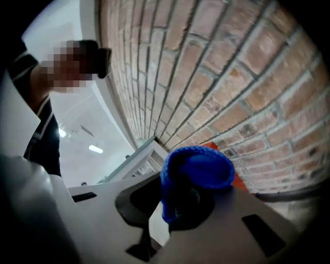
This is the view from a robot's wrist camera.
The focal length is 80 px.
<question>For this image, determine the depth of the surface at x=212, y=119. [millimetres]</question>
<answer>218 mm</answer>
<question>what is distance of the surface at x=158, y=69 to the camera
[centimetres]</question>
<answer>23.0 cm</answer>
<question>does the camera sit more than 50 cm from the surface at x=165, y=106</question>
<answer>no</answer>
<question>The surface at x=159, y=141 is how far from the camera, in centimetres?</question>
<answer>64.6 cm</answer>
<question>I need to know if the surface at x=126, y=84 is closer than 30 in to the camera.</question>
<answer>yes</answer>
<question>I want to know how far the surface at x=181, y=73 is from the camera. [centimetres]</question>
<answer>19.2 cm</answer>
